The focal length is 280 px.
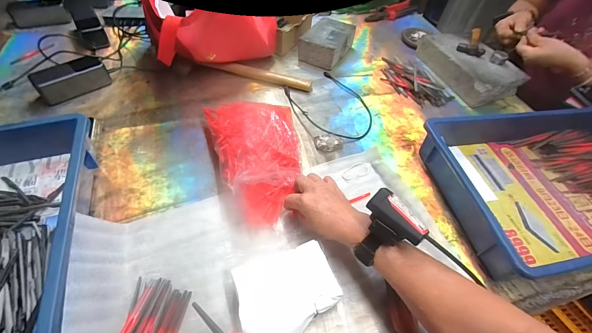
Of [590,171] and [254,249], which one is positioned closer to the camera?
[254,249]

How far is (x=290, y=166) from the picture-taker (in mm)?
458

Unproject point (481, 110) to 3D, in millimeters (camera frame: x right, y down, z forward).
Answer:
(451, -135, 682)

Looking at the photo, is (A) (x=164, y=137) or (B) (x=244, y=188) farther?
(A) (x=164, y=137)

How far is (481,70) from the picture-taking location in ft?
2.20

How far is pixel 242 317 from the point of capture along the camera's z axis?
0.32 m

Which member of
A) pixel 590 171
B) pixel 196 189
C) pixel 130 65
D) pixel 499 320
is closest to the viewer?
pixel 499 320

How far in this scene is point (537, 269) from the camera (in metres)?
0.35

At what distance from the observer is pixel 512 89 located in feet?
2.31

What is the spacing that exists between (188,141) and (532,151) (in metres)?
0.70

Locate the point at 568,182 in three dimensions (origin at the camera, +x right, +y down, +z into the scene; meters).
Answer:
(0.526, 0.031, 0.541)

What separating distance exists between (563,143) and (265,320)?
66.7 centimetres

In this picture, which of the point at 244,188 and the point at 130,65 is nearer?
the point at 244,188

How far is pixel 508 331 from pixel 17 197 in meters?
0.65

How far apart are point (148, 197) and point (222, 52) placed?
0.35 m

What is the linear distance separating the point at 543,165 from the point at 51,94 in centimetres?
99.9

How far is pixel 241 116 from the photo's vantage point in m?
0.49

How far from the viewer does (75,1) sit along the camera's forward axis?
783 millimetres

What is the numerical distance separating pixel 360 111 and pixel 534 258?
0.40 meters

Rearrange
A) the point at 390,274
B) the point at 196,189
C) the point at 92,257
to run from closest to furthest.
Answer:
the point at 390,274, the point at 92,257, the point at 196,189

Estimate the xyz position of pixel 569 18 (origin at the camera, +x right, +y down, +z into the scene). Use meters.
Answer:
(0.712, -0.386, 0.728)

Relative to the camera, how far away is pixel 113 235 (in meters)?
0.40

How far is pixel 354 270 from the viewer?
0.41m
